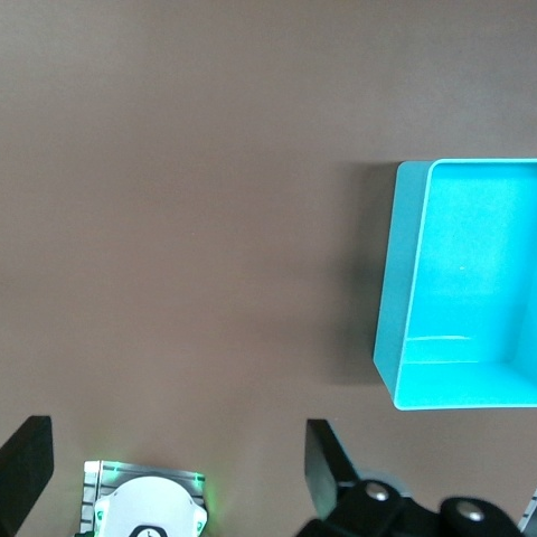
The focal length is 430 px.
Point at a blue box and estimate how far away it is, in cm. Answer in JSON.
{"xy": [471, 336], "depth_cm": 64.5}
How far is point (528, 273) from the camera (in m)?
0.617
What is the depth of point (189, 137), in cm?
55.0
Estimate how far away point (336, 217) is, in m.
0.587
